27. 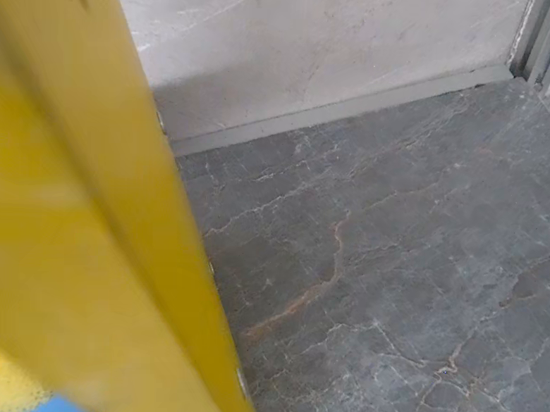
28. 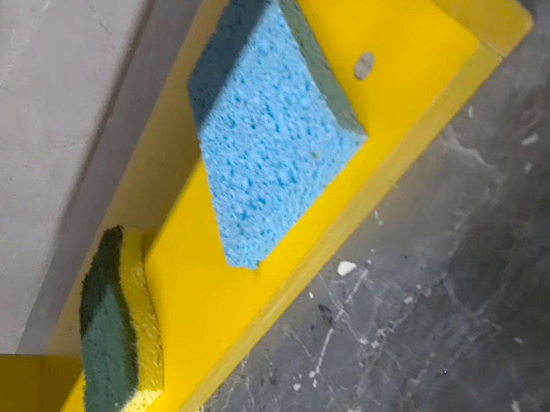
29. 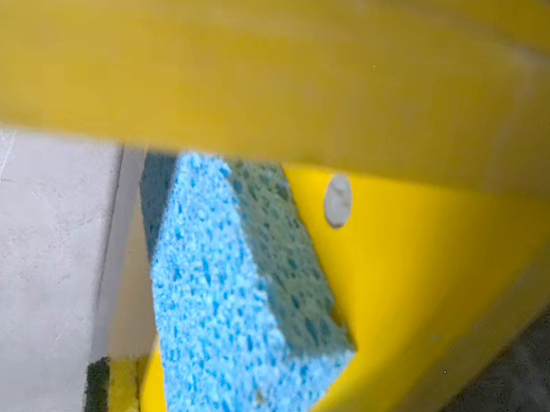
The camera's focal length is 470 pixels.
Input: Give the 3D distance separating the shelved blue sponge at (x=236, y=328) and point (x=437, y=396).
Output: 4.2 cm or so.
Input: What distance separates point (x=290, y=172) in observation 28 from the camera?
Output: Roughly 17.5 cm.
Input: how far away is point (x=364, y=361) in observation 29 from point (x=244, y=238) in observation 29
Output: Estimated: 3.3 cm.
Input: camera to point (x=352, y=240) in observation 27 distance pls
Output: Depth: 34.6 cm.
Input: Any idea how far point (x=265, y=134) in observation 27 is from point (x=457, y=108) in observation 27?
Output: About 16.8 cm.
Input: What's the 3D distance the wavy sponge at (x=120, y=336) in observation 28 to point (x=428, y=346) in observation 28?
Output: The distance is about 18.1 cm.
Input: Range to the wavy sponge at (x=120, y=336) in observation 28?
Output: The wavy sponge at (x=120, y=336) in observation 28 sits about 26.2 cm away.
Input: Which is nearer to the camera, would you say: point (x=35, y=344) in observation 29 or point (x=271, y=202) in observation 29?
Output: That would be point (x=271, y=202) in observation 29.
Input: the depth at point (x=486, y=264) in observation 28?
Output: 13.3 cm, roughly.
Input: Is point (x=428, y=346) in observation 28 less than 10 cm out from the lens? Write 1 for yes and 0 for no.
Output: 0
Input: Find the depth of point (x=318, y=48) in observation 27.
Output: Maybe 39.1 cm.
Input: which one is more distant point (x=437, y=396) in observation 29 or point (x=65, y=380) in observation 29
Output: Point (x=65, y=380) in observation 29, it's more distant.
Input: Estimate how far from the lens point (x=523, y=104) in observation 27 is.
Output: Looks like 40.9 cm.
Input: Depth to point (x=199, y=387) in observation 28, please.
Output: 23.0 cm, roughly.
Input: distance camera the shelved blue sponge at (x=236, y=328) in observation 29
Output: The depth is 9.7 cm.
